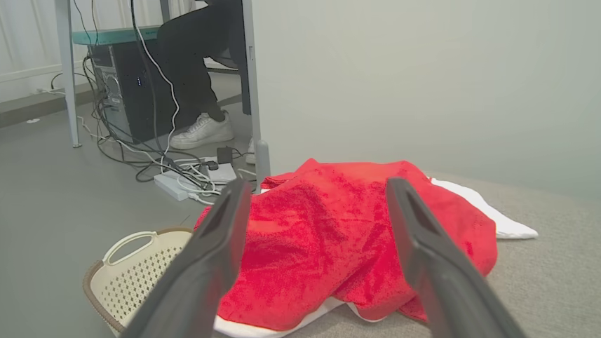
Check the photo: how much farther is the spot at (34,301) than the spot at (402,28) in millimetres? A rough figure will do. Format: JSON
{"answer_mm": 139}
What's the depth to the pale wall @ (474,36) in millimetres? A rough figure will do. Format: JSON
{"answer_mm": 644}
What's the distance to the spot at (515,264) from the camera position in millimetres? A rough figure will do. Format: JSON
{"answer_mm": 318}
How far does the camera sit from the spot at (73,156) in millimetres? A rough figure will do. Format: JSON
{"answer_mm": 1571}
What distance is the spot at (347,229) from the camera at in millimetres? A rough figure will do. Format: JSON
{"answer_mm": 275}
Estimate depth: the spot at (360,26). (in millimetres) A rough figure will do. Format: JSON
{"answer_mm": 738}
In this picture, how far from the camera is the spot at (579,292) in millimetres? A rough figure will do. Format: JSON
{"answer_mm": 283}
